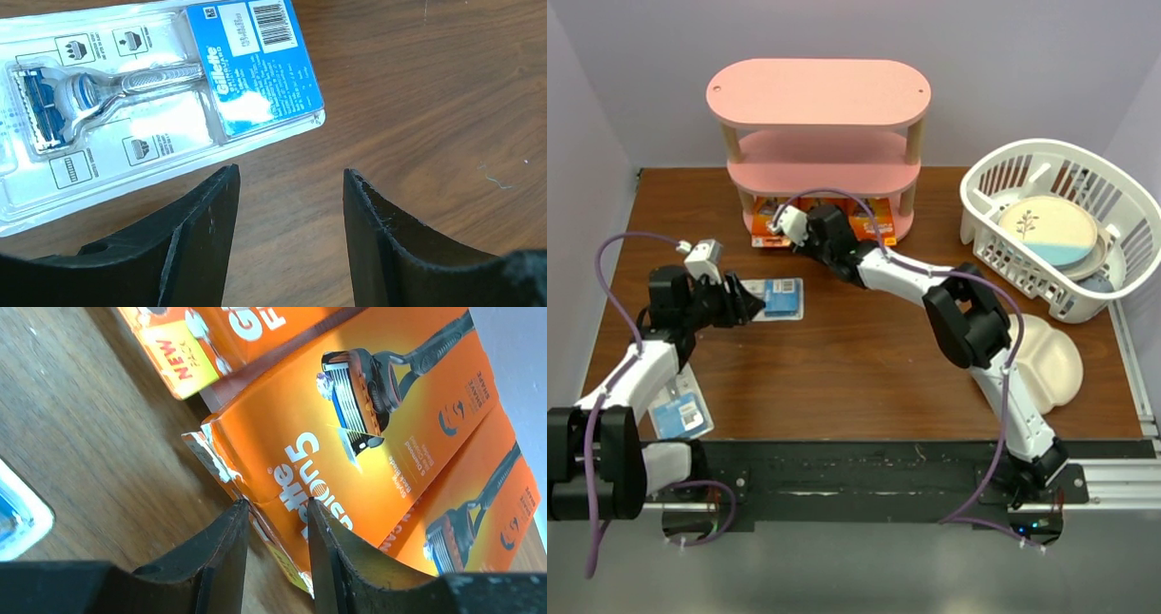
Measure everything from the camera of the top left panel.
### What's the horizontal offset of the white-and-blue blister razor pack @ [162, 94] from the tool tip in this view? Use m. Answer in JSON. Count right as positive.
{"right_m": -0.078}

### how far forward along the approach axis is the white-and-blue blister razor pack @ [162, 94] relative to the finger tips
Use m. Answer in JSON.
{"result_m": 0.072}

